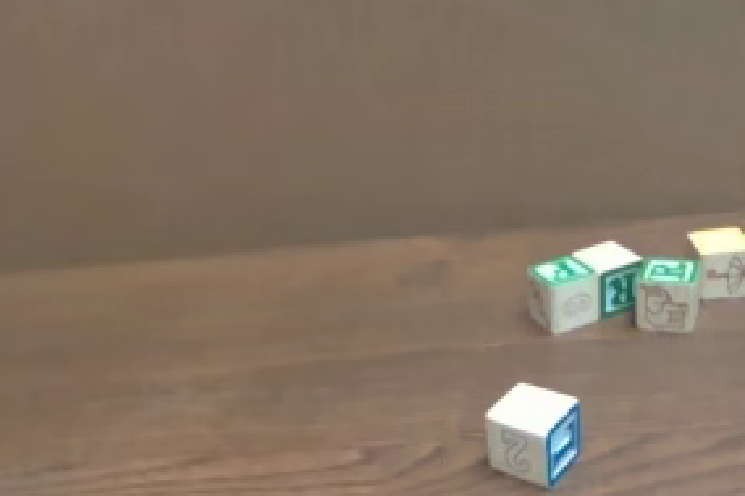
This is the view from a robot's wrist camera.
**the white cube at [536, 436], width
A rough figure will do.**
It's about 4 centimeters across.

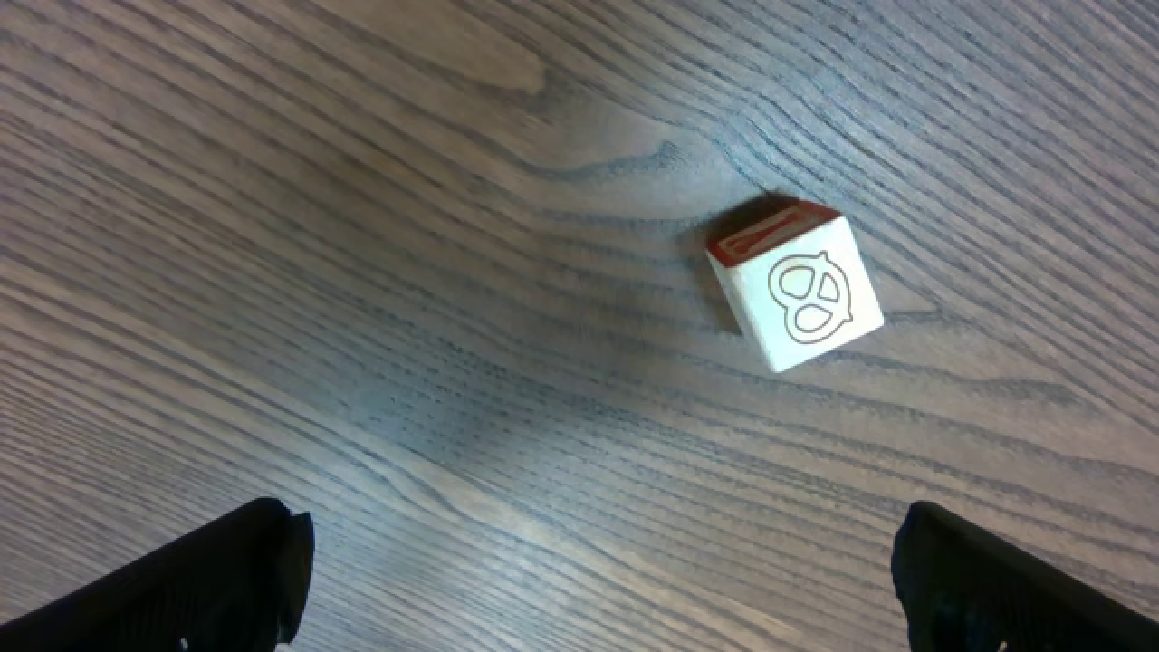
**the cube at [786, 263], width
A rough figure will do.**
It's about 3 centimeters across.

